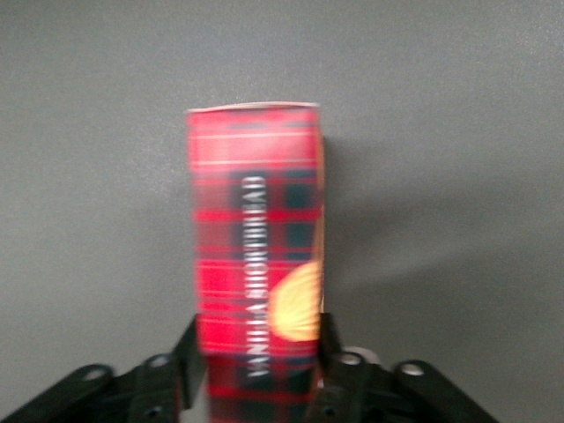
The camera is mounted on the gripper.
> Where in the image do you see the red plaid box, and how far from the camera (in mm)? If something is missing from the image, reply "NOT_FOUND".
(256,229), 115 millimetres
